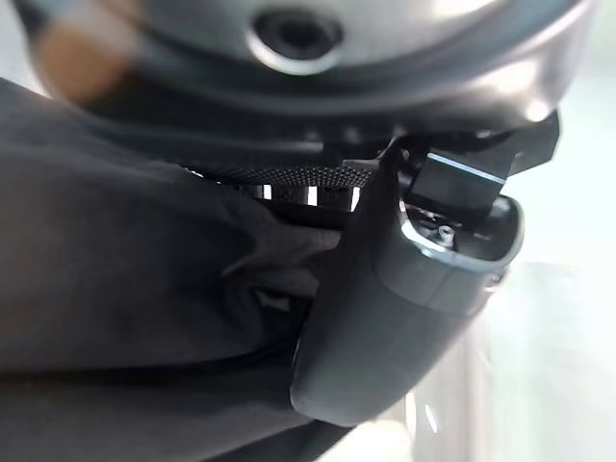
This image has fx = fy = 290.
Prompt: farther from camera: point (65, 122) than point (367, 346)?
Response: Yes

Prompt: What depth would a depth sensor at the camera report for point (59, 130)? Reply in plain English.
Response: Approximately 9.4 cm.

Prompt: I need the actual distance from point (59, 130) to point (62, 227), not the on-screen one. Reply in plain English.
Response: I get 3.7 cm.

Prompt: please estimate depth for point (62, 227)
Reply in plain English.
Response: The depth is 8.2 cm.

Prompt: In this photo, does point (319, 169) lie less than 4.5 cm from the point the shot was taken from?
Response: No

